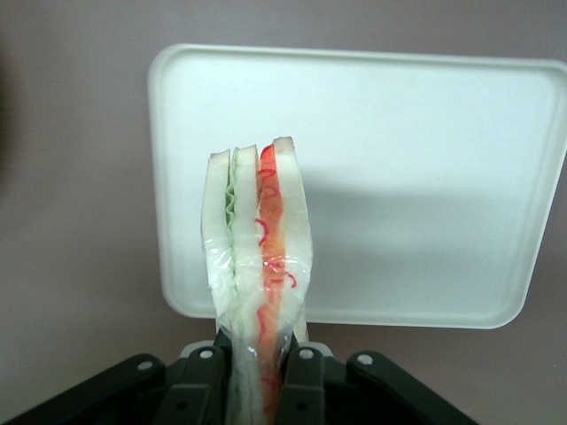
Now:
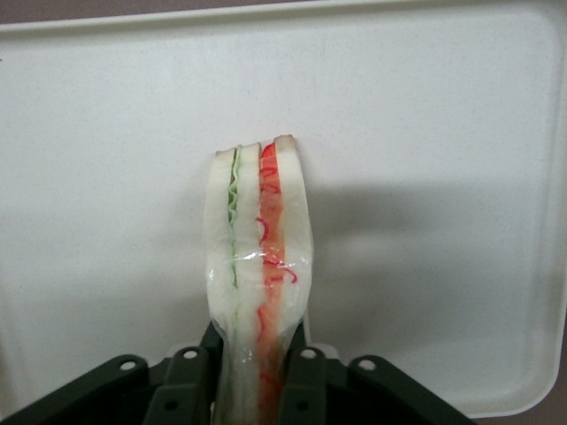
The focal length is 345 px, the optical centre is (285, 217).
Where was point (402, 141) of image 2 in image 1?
[451, 146]
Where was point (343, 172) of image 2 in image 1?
[411, 160]
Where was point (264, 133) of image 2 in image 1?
[367, 130]
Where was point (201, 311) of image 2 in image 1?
hidden
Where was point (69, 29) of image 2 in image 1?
[261, 53]
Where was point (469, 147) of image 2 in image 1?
[491, 155]
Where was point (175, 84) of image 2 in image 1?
[319, 93]
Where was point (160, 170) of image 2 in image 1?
[299, 145]
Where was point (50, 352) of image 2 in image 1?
[203, 254]
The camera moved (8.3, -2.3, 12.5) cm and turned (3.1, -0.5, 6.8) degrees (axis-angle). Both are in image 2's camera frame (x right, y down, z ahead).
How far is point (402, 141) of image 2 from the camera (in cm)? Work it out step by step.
Match in image 1: (451, 146)
Lens distortion: small
With the camera's turn undone = (451, 146) rotated by (-3.1, 0.5, -6.8) degrees = (444, 146)
Parallax in x = 444 - 402 = 42 px
Pixels from centre = 444 - 285 = 159 px
Depth = (focal length × move right - pixels from centre × move ahead) / parallax = (345 × 8.3 - 159 × 12.5) / 42 = (2863.5 - 1987.5) / 42 = 876 / 42 = 20.9 cm
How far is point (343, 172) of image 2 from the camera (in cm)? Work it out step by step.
Match in image 1: (411, 160)
Lens distortion: small
With the camera's turn undone = (411, 160) rotated by (-3.1, 0.5, -6.8) degrees = (407, 164)
Parallax in x = 407 - 343 = 64 px
Pixels from centre = 407 - 285 = 122 px
Depth = (focal length × move right - pixels from centre × move ahead) / parallax = (345 × 8.3 - 122 × 12.5) / 64 = (2863.5 - 1525) / 64 = 1338.5 / 64 = 20.9 cm
